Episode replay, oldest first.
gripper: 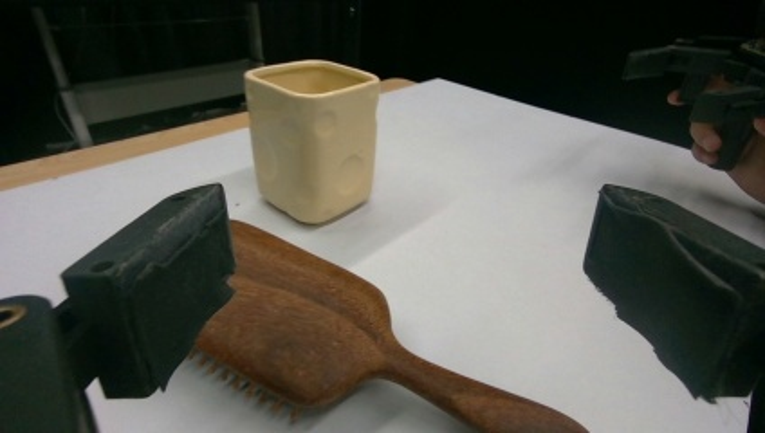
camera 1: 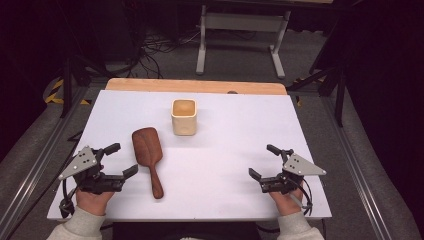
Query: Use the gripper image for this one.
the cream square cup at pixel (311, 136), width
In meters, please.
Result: 0.098
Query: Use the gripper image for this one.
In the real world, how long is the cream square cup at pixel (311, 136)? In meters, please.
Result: 0.142
